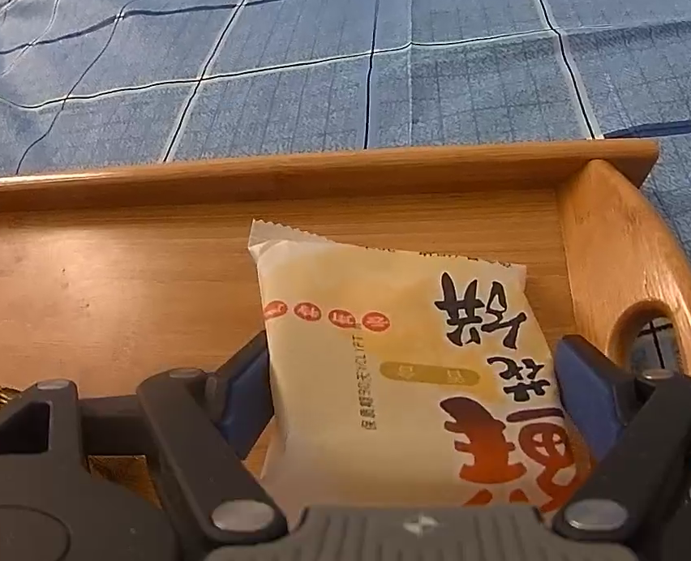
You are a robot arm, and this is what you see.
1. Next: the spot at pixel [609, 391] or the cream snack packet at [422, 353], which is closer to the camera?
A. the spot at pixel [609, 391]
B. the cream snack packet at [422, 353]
A
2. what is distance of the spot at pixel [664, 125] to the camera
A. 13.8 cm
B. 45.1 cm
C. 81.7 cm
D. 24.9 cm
D
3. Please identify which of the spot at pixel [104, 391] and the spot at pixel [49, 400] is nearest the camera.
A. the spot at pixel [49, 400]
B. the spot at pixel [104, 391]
A
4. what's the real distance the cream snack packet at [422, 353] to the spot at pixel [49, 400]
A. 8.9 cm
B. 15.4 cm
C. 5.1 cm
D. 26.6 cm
A
